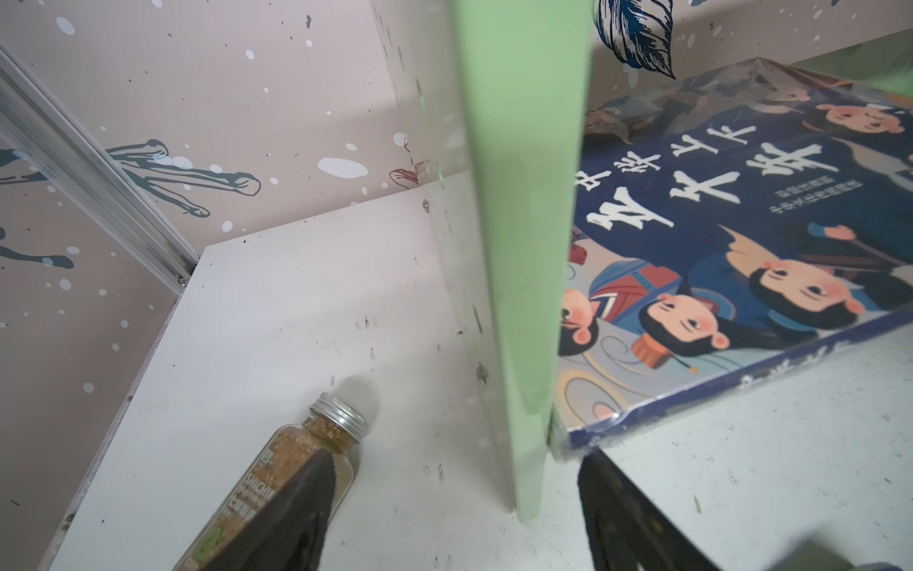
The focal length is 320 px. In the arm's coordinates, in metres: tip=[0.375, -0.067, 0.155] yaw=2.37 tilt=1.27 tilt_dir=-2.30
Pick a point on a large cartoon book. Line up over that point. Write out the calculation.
Large cartoon book: pixel (740, 260)
Going straight down, the gripper lands at: (491, 550)
Gap right in the image ≈ 0.107 m
Gap up in the image ≈ 0.054 m
Image right, in the arm's axes = (cos(yaw), sin(yaw)) = (cos(2.37), sin(2.37)) = (-0.717, 0.697)
Image up, in the arm's axes = (-sin(yaw), cos(yaw)) = (-0.697, -0.717)
Move = gap right · image right + gap up · image up = 0.107 · (-0.717, 0.697) + 0.054 · (-0.697, -0.717) = (-0.114, 0.036) m
Target = tip + move = (0.375, -0.067) + (-0.114, 0.036) = (0.261, -0.031) m
Distance to move = √((-0.114)² + 0.036²) = 0.120 m
Lined up before the move (within 0.02 m)? 0.120 ≥ 0.02, so no
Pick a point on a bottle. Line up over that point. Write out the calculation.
Bottle: pixel (334, 427)
Going straight down, the gripper lands at: (491, 550)
Gap right in the image ≈ -0.097 m
Gap up in the image ≈ 0.061 m
Image right, in the arm's axes = (cos(yaw), sin(yaw)) = (cos(2.37), sin(2.37)) = (-0.717, 0.697)
Image up, in the arm's axes = (-sin(yaw), cos(yaw)) = (-0.697, -0.717)
Move = gap right · image right + gap up · image up = -0.097 · (-0.717, 0.697) + 0.061 · (-0.697, -0.717) = (0.027, -0.111) m
Target = tip + move = (0.375, -0.067) + (0.027, -0.111) = (0.402, -0.178) m
Distance to move = √(0.027² + (-0.111)²) = 0.114 m
Lined up before the move (within 0.02 m)? 0.114 ≥ 0.02, so no
